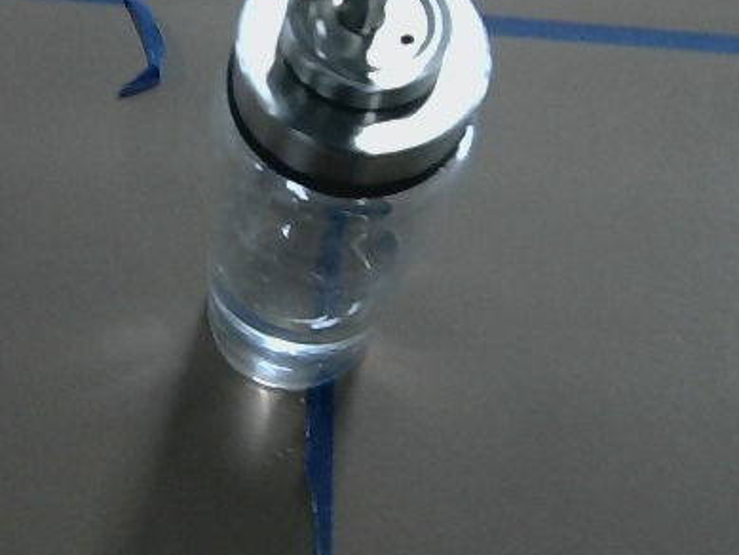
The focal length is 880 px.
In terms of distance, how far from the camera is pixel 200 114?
0.343 metres

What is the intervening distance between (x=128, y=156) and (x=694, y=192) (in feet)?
0.756

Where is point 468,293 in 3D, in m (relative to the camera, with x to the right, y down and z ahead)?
(0.037, 0.006, 0.339)

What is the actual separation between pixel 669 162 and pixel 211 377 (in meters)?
0.210

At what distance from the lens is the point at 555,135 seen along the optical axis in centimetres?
37.1

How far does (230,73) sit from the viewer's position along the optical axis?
18.0 centimetres

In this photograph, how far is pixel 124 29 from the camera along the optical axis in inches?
13.78

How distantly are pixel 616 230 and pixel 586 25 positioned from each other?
9.9 centimetres

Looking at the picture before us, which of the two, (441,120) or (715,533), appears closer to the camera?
(441,120)

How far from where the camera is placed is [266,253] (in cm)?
21.7

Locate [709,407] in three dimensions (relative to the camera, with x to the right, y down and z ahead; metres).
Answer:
(0.126, 0.048, 0.342)

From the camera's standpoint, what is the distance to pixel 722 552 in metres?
0.324

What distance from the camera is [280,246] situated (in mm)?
210

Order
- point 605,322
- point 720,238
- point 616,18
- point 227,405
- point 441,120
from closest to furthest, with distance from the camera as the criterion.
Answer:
1. point 441,120
2. point 227,405
3. point 605,322
4. point 720,238
5. point 616,18

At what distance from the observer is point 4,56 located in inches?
13.21

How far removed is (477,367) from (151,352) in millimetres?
119

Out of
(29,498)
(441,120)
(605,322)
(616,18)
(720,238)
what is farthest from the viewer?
(616,18)

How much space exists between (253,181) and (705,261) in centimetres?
23.5

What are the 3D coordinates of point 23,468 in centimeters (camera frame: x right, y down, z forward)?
(-11.5, 6.4, 28.6)

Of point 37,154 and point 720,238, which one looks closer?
point 37,154

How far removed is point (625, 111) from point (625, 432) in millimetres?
137

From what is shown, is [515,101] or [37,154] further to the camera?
[515,101]

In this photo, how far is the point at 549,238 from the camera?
0.354 meters
